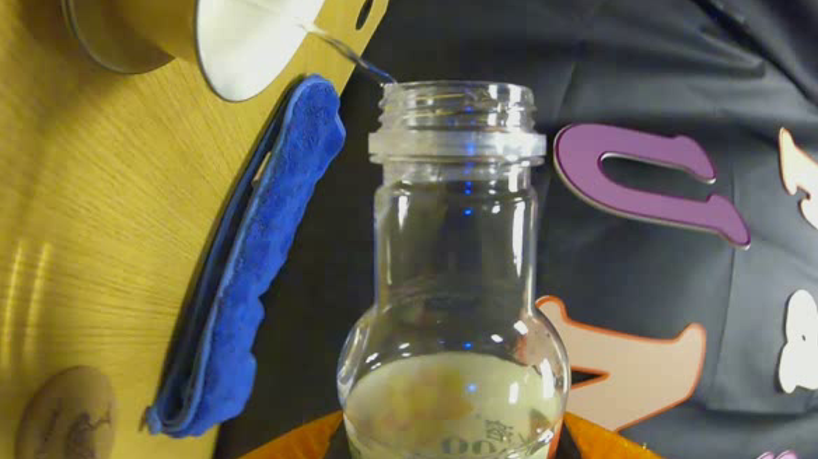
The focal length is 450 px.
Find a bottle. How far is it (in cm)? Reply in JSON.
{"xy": [455, 372], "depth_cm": 9.6}
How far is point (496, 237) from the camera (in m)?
0.10
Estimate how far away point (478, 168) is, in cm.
9.5
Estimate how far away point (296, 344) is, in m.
0.52
